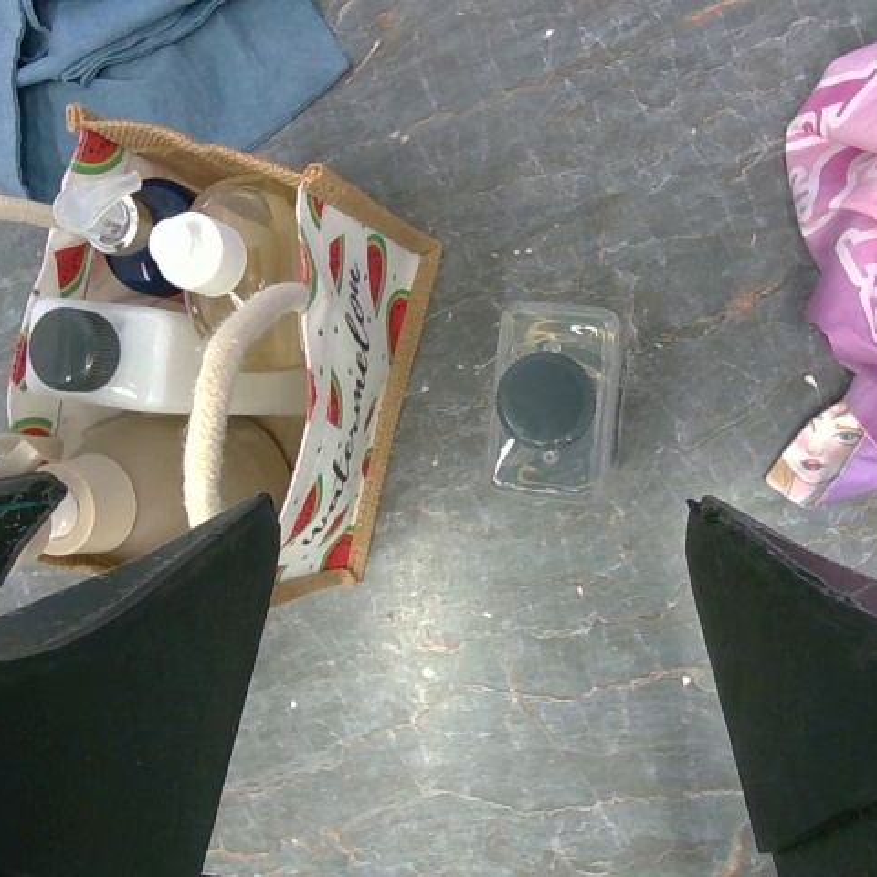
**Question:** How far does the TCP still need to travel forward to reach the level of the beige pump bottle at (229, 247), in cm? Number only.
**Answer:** 15.6

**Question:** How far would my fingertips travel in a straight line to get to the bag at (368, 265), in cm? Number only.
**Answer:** 26.6

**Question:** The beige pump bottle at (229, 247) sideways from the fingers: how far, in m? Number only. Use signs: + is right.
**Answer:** -0.100

